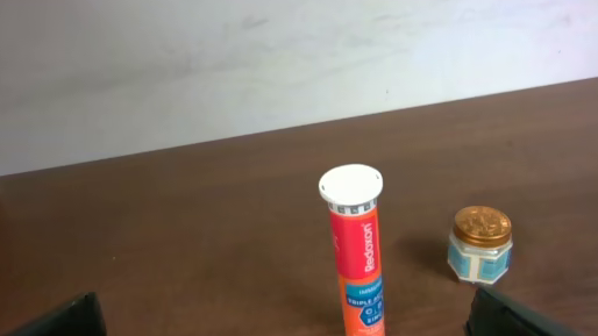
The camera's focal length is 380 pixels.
Looking at this photo, what's the depth of point (19, 312)? 35.2 centimeters
Out of point (102, 287) and point (176, 195), which one is the farther away? point (176, 195)
Is point (382, 133) nearer than 25 centimeters to the camera or not? (Y/N) N
Checking: how far is point (540, 185) from my camera right now? 39.5 centimeters
the depth at point (175, 215)? 45.7 centimeters
How much distance separates the camera from point (107, 71)? 58.7 centimeters
What distance is there between point (175, 215) and point (540, 185)? 40.9 centimeters
